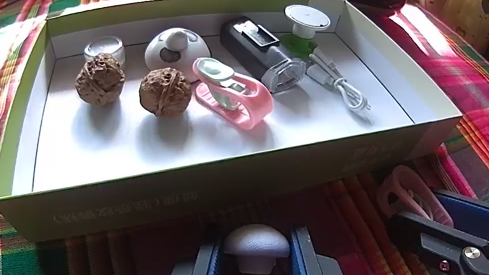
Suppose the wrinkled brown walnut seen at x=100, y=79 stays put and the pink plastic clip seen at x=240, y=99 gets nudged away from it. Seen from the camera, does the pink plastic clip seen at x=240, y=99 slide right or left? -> right
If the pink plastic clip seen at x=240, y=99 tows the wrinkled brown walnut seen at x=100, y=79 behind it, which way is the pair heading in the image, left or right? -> right
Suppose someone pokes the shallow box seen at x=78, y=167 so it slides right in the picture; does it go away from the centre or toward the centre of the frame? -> toward the centre
